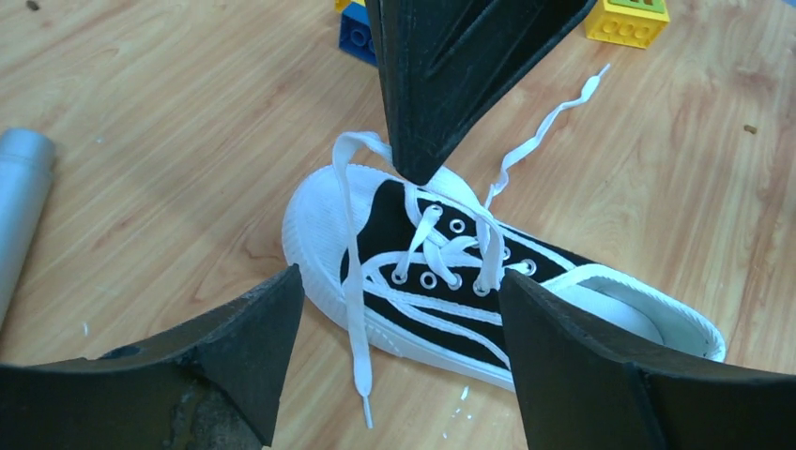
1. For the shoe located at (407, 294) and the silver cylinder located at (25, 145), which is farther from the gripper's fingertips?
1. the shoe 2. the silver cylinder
2
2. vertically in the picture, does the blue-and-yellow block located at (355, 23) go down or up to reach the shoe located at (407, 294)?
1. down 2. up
1
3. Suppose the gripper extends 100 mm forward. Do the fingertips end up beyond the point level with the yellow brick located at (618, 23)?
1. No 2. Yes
1
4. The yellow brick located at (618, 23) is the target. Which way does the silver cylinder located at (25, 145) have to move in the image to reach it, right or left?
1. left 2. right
2
